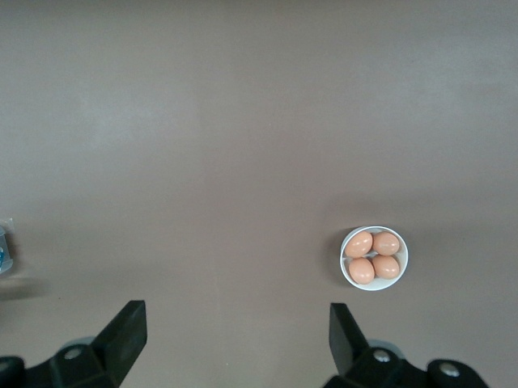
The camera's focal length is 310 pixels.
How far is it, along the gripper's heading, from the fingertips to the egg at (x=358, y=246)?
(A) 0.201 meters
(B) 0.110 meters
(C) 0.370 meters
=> (C)
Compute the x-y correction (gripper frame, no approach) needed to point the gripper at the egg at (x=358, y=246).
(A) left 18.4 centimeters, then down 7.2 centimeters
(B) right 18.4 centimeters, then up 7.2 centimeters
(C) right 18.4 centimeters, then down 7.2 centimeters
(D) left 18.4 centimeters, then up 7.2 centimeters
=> (C)
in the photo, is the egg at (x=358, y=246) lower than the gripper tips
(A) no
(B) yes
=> (A)
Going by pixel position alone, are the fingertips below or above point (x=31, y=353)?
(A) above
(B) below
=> (A)
